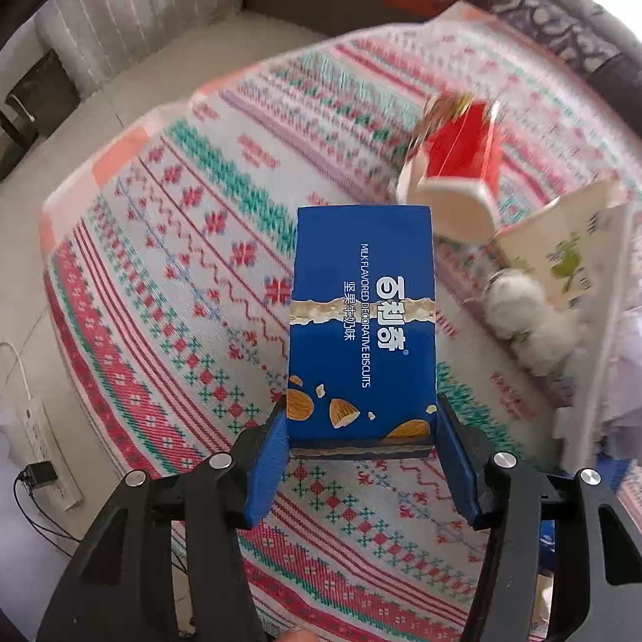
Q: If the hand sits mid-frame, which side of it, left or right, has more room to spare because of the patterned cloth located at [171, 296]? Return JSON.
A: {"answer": "right"}
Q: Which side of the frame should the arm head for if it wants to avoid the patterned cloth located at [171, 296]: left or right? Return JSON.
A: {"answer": "right"}
